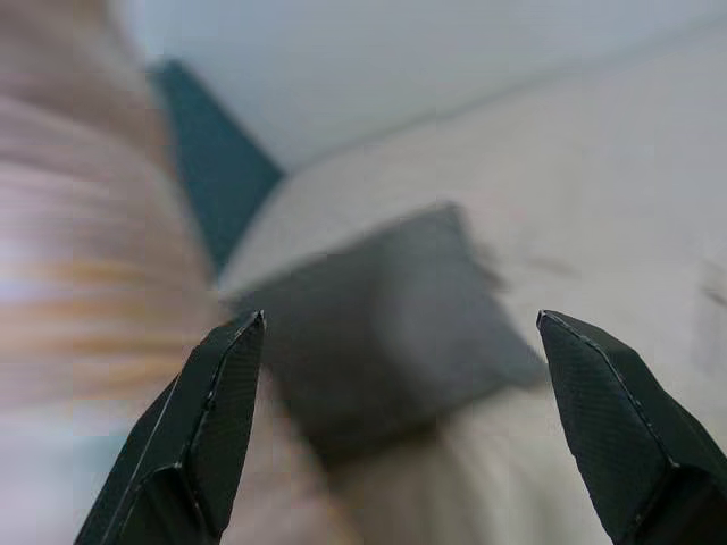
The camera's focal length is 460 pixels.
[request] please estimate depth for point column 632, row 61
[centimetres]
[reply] 83.6 cm
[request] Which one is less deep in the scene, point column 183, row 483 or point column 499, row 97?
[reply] point column 183, row 483
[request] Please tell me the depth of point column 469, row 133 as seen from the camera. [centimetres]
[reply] 93.2 cm
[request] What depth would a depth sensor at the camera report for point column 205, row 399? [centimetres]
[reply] 7.5 cm
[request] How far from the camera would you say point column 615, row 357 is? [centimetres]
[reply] 8.4 cm
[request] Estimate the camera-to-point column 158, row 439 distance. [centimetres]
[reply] 7.0 cm
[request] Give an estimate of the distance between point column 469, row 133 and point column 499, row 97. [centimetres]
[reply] 8.9 cm
